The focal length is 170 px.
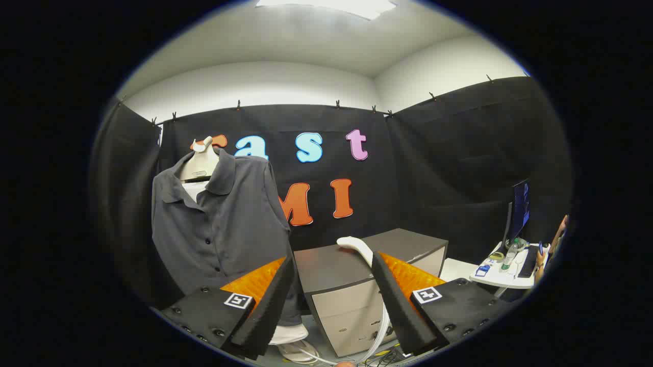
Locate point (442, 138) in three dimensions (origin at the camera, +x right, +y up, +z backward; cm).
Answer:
(88.8, 47.1, -106.1)

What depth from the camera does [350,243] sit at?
2.056 ft

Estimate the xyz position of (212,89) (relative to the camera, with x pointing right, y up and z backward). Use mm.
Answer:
(-1328, 1293, -1159)

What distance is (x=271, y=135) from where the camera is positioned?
1.10m

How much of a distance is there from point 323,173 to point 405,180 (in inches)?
30.61

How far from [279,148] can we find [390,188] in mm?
1053

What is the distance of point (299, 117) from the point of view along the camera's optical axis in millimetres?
1209

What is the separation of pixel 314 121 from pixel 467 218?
58.51 inches

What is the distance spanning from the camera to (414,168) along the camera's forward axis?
1352mm

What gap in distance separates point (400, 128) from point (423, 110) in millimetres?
324

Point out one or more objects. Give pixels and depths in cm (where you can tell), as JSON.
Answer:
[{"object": "grey cabinet", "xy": [336, 285], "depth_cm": 39.6}, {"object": "dark grey polo shirt", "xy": [219, 224], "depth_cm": 38.9}, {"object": "small white desk", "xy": [497, 278]}, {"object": "pale mannequin bust", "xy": [200, 162], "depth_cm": 39.8}, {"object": "monitor", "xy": [519, 209]}, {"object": "bottle", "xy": [508, 257]}]

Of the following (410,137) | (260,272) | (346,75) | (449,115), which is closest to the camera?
(260,272)

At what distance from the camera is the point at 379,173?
1.47 metres

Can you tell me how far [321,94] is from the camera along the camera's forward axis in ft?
5.42

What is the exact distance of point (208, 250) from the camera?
353 millimetres

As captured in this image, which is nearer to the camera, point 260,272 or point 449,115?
point 260,272

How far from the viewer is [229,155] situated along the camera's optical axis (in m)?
0.44

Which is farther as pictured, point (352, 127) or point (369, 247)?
point (352, 127)
